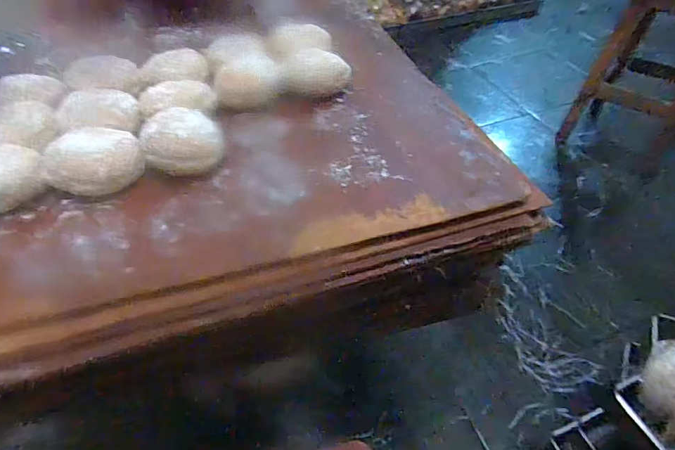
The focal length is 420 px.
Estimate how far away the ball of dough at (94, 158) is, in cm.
41.9
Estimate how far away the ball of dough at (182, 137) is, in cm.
44.7
